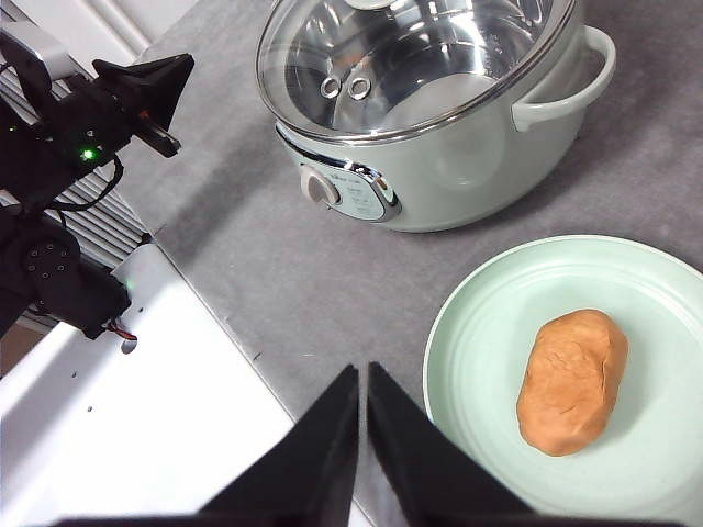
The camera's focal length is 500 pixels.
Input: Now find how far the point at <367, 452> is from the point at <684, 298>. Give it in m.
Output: Around 0.295 metres.
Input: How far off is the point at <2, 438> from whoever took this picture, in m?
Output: Approximately 0.511 metres.
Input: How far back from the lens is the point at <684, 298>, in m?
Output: Somewhere near 0.322 metres.
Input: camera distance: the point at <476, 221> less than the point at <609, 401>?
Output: No
